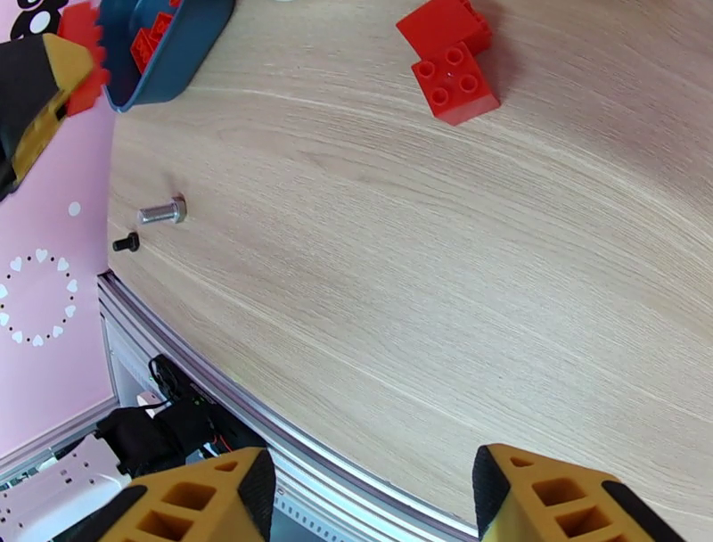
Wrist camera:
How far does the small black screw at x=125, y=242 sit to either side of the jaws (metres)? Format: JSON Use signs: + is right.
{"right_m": -0.298}

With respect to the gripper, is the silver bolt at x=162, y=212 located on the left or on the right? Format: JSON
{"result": "left"}

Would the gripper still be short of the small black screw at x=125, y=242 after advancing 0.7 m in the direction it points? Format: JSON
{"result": false}

